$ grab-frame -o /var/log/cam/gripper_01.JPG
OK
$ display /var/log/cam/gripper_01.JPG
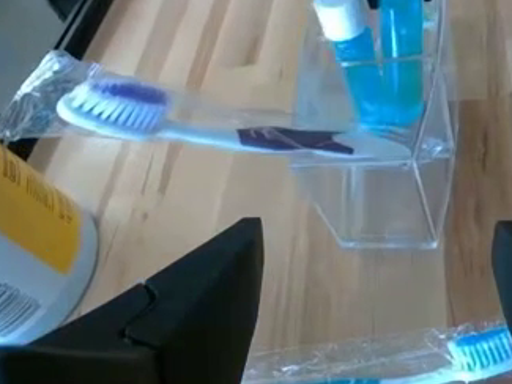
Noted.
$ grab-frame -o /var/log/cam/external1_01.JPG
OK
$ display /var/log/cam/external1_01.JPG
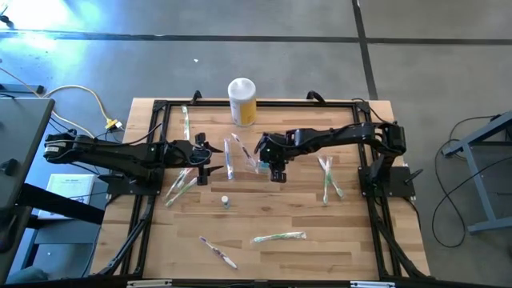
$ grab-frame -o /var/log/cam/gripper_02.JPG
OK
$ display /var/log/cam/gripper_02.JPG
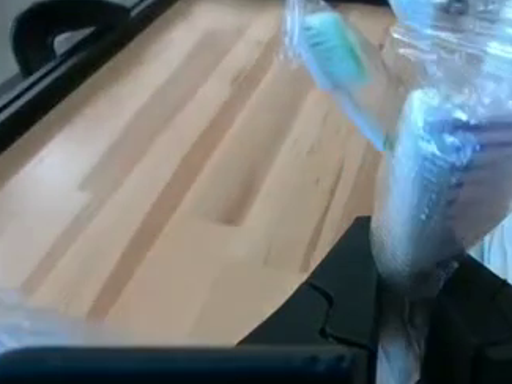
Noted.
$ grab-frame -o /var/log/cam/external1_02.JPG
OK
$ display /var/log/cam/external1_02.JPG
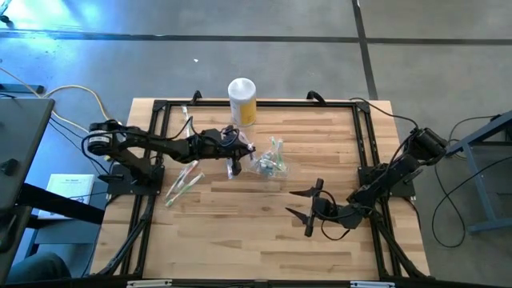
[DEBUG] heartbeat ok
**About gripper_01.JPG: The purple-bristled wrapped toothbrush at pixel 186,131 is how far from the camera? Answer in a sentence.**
It's about 19.7 centimetres away.

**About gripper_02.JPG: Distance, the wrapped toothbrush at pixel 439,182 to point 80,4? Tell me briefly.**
About 46.7 centimetres apart.

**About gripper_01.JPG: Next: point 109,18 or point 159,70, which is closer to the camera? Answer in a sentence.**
Point 159,70 is nearer the lens.

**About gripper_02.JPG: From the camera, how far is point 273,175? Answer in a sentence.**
I'd say 34.8 centimetres.

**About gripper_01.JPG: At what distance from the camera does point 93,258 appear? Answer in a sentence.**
The camera is 35.3 centimetres from point 93,258.

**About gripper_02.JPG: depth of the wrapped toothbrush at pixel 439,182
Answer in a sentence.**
I'd estimate 6.8 centimetres.

